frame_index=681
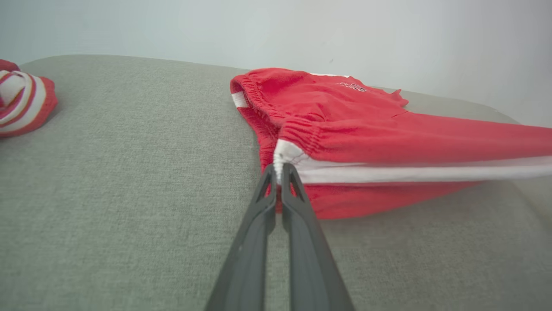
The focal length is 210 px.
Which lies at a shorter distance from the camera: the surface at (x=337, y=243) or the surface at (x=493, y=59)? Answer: surface at (x=337, y=243)
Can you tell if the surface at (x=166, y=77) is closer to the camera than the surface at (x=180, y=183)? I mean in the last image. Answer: no
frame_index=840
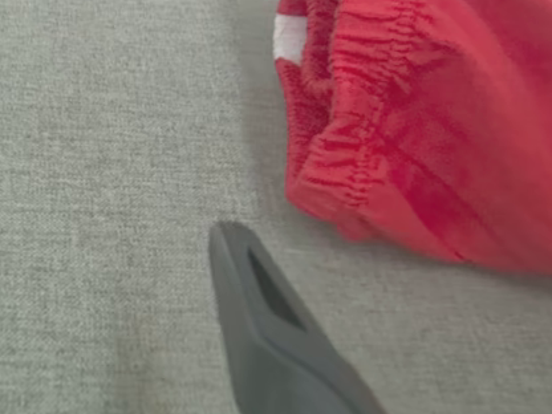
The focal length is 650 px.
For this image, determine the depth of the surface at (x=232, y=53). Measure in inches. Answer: 9.5
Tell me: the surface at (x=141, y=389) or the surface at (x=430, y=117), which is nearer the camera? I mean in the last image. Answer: surface at (x=141, y=389)
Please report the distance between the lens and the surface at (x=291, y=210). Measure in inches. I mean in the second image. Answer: 7.7
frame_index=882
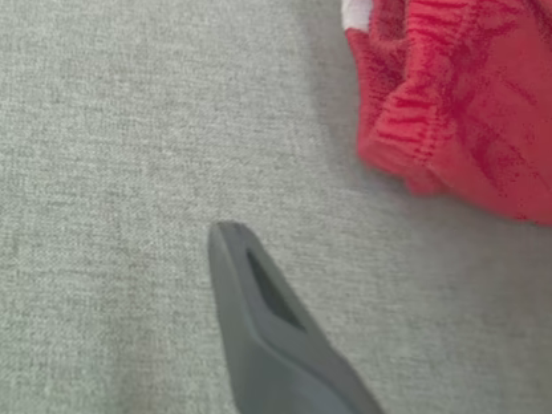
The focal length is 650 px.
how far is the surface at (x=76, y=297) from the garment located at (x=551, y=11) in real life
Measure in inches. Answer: 5.3
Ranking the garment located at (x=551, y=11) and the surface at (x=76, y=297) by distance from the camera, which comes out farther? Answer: garment located at (x=551, y=11)
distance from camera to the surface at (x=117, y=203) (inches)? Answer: 6.6
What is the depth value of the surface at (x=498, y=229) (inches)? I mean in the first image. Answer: 7.6
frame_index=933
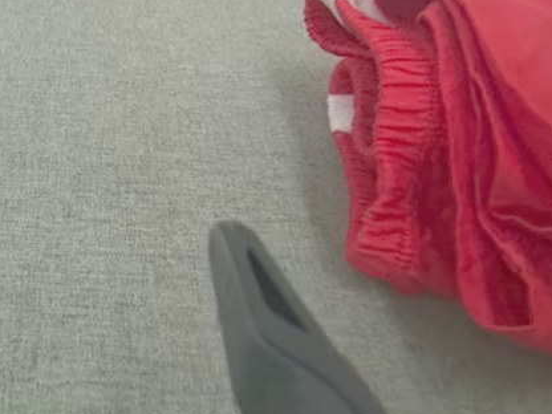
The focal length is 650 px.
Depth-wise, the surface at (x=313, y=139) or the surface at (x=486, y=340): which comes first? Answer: surface at (x=486, y=340)
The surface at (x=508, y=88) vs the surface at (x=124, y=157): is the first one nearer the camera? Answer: yes
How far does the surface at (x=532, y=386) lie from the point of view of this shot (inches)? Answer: 8.3
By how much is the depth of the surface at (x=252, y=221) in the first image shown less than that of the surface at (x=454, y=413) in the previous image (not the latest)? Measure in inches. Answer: 3.7
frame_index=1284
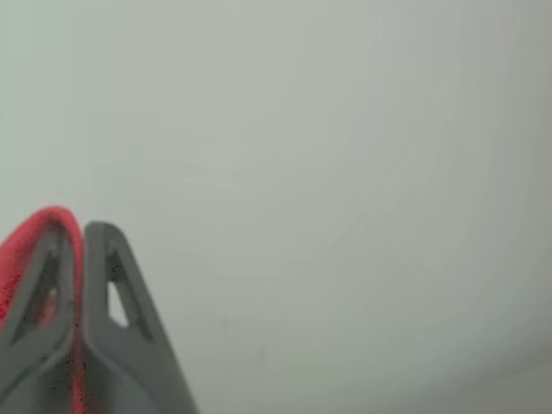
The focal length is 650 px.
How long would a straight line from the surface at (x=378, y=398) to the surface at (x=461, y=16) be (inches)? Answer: 14.0
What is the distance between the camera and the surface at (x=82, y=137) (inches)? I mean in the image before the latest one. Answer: 9.2
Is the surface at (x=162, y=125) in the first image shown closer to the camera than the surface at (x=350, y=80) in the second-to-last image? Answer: yes
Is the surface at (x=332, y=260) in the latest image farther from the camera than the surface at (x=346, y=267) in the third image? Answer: yes
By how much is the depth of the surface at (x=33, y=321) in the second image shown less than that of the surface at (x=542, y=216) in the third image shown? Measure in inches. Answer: 2.6
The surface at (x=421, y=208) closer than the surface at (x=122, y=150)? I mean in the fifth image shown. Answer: no
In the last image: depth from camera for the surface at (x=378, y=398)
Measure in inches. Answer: 26.3
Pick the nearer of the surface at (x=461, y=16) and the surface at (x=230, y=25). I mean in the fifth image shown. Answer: surface at (x=230, y=25)
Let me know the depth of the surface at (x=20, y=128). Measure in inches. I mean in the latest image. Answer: 17.2
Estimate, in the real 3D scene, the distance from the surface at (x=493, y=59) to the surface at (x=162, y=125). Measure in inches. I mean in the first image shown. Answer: 37.7
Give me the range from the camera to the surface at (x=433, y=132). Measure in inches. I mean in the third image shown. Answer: 7.4
